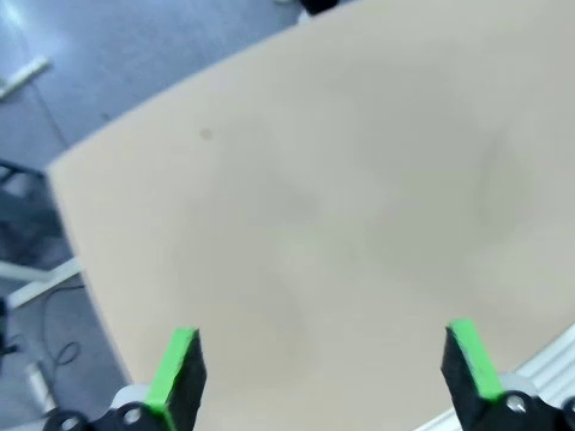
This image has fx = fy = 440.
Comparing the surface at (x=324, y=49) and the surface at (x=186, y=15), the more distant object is the surface at (x=186, y=15).
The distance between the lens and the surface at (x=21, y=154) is 1.691 m.
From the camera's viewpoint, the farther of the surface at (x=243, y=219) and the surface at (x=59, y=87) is the surface at (x=59, y=87).
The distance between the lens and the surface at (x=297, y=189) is 0.591 m.
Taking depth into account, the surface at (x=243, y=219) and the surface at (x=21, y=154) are 1.608 m apart.
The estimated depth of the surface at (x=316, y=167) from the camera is 0.596 m.
